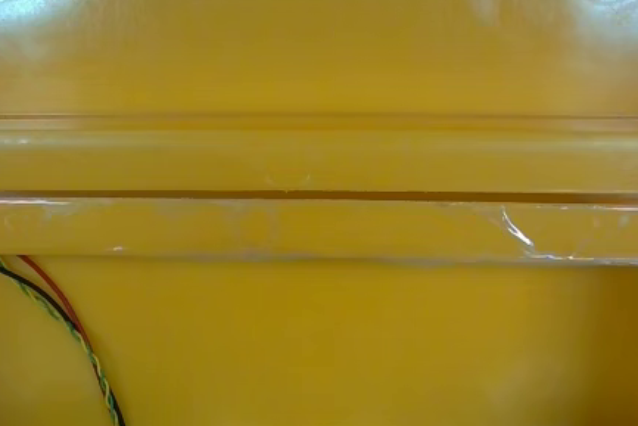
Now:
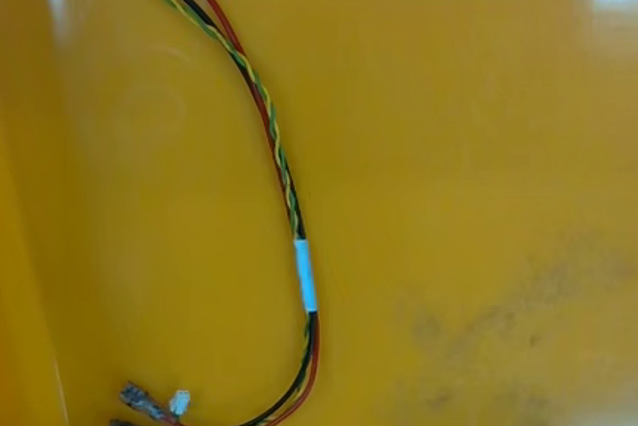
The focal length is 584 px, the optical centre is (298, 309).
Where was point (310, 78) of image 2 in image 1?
[132, 349]
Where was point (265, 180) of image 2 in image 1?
[100, 416]
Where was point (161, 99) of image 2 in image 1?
[20, 356]
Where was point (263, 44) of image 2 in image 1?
[95, 325]
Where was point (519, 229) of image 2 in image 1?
out of view
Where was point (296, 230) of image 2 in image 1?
out of view
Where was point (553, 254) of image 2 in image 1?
out of view
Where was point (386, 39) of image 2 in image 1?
[188, 326]
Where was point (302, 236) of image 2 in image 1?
out of view
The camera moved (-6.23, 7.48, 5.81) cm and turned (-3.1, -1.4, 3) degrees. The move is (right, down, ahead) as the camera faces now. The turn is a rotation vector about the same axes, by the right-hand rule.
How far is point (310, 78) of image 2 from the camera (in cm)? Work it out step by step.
Same point in image 1: (132, 349)
Lens distortion: small
With the camera's turn undone = (132, 349) rotated by (3.1, 1.4, -3) degrees = (149, 325)
Parallax in y = 325 - 78 = 247 px
Pixels from centre = 325 - 309 = 16 px
Depth = (focal length × move down - pixels from centre × move ahead) / parallax = (584 × 7.48 - 16 × 5.81) / 247 = (4368.32 - 92.96) / 247 = 4275.36 / 247 = 17.3 cm
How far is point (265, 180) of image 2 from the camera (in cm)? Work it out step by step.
Same point in image 1: (100, 416)
Lens distortion: small
With the camera's turn undone = (100, 416) rotated by (3.1, 1.4, -3) degrees = (122, 393)
Parallax in y = 393 - 180 = 213 px
Pixels from centre = 393 - 309 = 84 px
Depth = (focal length × move down - pixels from centre × move ahead) / parallax = (584 × 7.48 - 84 × 5.81) / 213 = (4368.32 - 488.04) / 213 = 3880.28 / 213 = 18.2 cm
